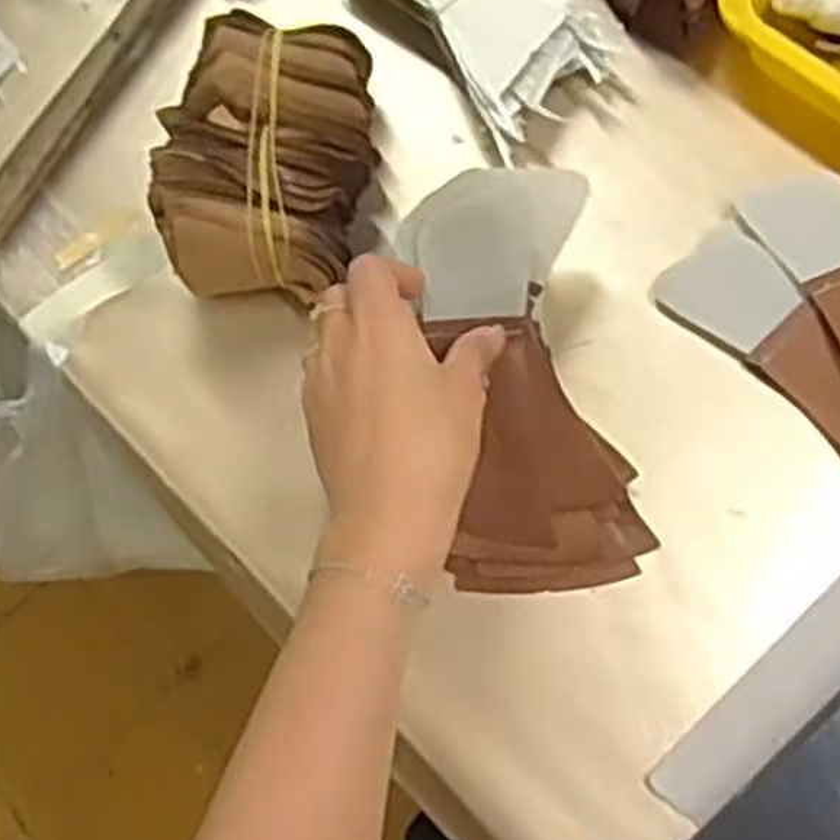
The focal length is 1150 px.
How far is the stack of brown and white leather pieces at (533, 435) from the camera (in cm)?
52.8
